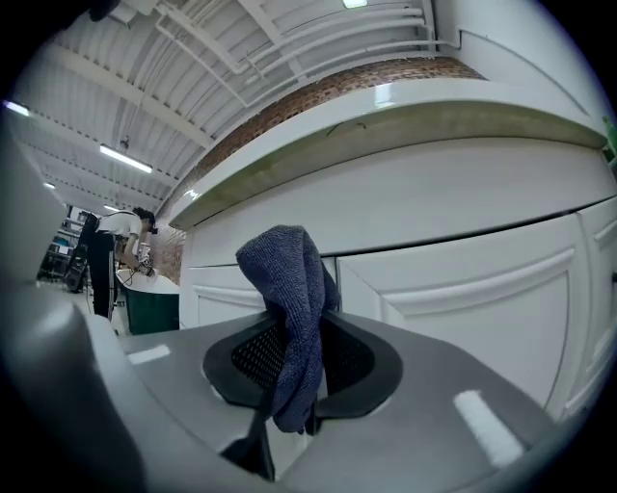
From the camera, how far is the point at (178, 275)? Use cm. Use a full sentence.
The distance between the lens and the point at (178, 275) is 124.8 cm.
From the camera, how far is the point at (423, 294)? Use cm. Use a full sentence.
The distance between the lens and the point at (423, 294) is 8.3 cm.
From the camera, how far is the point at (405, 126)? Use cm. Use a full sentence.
The distance between the lens and the point at (405, 126) is 8.8 cm.
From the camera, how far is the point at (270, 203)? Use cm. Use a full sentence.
The distance between the lens and the point at (270, 203) is 16.3 cm.
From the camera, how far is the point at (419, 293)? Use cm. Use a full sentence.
The distance between the lens and the point at (419, 293) is 8.5 cm.
